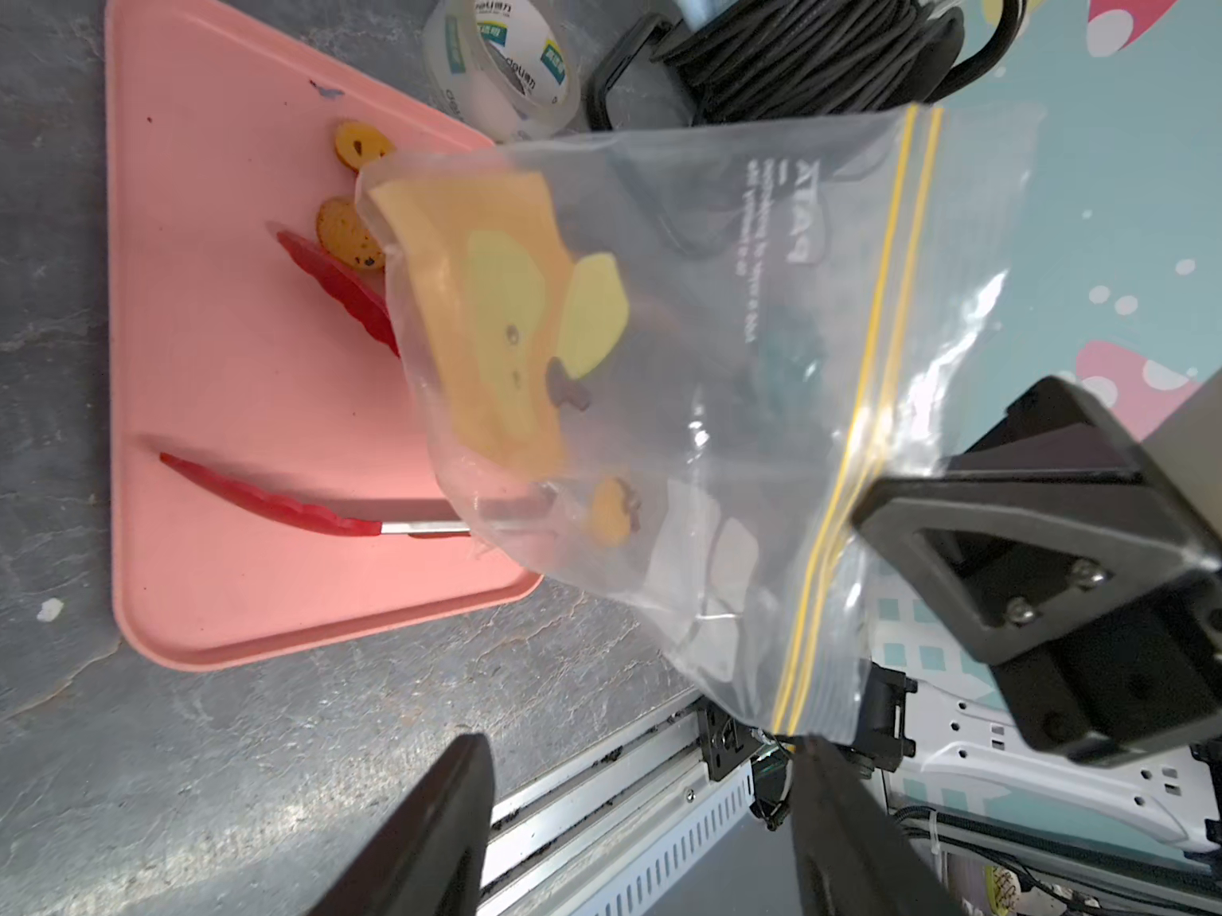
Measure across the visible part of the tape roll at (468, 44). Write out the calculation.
Real size ≈ 10.5 cm
Edge pixels: (428, 71), (571, 71)
Size in pixels = 571 − 428 = 143 px
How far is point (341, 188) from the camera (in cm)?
31.2
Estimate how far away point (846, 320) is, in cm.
13.0
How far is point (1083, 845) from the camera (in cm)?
61.9
